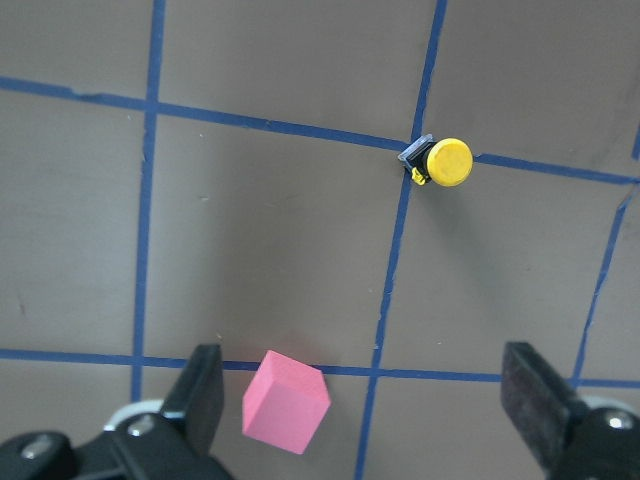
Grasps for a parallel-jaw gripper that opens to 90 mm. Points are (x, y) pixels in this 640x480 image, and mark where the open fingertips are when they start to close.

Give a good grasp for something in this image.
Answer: [[238, 412], [331, 393]]

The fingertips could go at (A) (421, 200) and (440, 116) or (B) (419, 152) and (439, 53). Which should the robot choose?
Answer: A

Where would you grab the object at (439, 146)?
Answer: [[429, 193], [444, 126]]

